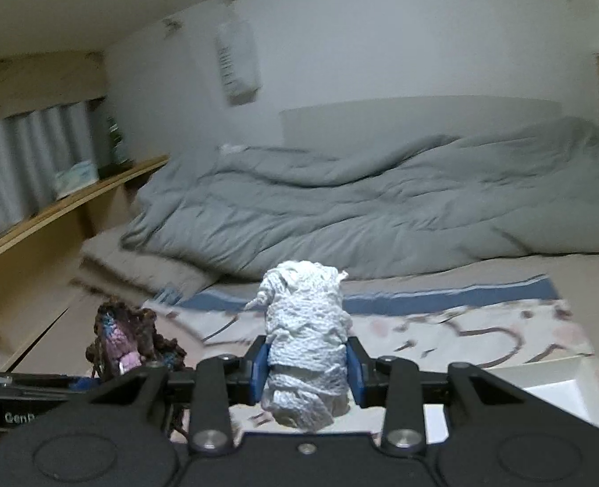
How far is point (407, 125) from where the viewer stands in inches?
45.26

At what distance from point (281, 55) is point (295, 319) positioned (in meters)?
1.292

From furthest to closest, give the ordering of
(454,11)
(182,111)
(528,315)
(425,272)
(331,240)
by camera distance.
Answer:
(182,111), (454,11), (331,240), (425,272), (528,315)

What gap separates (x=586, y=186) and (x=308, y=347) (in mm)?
1070

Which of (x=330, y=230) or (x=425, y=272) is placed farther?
(x=330, y=230)

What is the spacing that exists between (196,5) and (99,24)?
42.4 centimetres

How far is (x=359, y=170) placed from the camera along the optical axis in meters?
1.090

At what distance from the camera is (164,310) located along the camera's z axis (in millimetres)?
741

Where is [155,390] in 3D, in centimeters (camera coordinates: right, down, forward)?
(-3.7, 3.7, 7.3)

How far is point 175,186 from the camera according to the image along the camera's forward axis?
3.404 feet

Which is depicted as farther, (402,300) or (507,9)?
(507,9)

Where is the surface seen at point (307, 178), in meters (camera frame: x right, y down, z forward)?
(0.026, -0.218, 1.092)

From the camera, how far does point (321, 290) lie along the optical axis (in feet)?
0.445

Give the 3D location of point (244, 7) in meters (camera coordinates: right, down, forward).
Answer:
(-0.232, -0.965, 1.093)

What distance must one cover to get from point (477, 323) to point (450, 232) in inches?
11.52

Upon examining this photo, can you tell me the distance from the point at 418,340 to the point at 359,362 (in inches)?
19.99

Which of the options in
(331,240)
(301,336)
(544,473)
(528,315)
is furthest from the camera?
(331,240)

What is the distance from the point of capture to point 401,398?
7.0 cm

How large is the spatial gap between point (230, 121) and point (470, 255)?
1068 millimetres

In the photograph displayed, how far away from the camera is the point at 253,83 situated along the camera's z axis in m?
1.177

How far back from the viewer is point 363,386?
0.303ft

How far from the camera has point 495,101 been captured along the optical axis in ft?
3.385

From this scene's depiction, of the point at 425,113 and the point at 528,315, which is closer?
the point at 528,315
